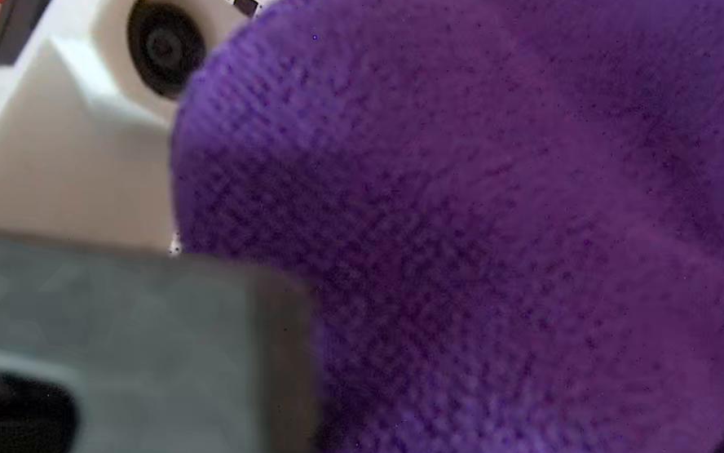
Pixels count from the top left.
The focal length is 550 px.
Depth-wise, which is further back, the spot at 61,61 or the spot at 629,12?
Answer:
spot at 61,61
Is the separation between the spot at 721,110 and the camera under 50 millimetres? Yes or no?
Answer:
no
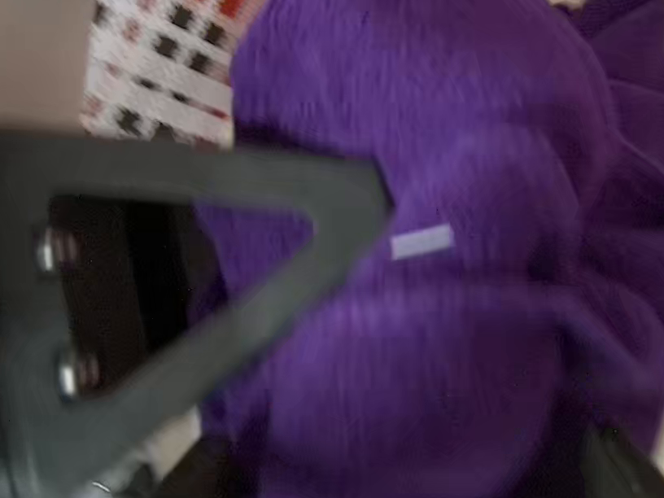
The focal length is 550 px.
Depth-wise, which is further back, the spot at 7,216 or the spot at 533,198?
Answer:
spot at 7,216
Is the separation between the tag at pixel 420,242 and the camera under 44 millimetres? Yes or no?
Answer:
no
